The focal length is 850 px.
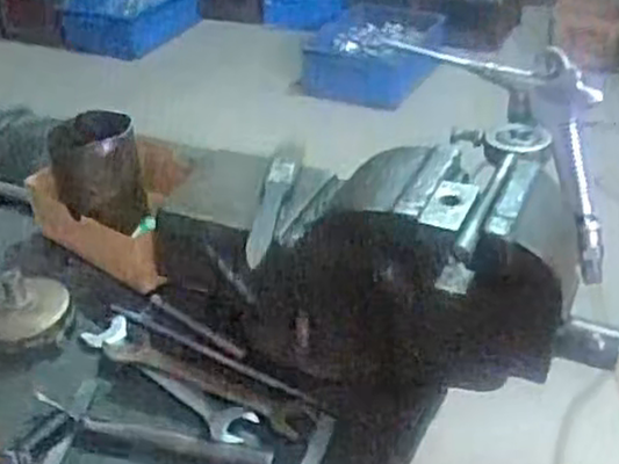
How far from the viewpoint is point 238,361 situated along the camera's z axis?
64.6cm

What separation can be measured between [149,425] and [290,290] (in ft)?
0.442

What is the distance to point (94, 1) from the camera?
8.945 ft

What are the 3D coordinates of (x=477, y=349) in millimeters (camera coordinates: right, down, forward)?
(118, 83, 600)

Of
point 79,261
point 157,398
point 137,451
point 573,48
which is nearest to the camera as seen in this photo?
point 137,451

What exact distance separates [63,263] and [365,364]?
300 millimetres

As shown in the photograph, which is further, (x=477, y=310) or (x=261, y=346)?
(x=261, y=346)

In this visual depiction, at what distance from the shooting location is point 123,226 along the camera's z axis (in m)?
0.800

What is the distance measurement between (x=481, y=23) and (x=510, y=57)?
0.151 meters

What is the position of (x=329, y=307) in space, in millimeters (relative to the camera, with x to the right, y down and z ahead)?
(14, 54, 607)

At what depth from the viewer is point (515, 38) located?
282.3cm

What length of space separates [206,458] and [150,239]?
21.6cm

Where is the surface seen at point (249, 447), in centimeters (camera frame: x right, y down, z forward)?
(-4.0, 14.3, 56.7)

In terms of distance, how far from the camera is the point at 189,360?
0.650m

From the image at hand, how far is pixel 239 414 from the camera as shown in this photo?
59.8 cm

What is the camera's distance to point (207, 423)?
59.6cm

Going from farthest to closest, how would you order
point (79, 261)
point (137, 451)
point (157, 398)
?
point (79, 261) → point (157, 398) → point (137, 451)

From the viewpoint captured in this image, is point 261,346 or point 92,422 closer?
point 92,422

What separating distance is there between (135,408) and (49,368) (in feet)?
0.260

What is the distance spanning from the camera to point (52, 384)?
0.616m

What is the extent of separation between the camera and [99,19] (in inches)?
109.55

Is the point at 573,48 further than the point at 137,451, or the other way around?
the point at 573,48

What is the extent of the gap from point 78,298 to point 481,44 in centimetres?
231.9
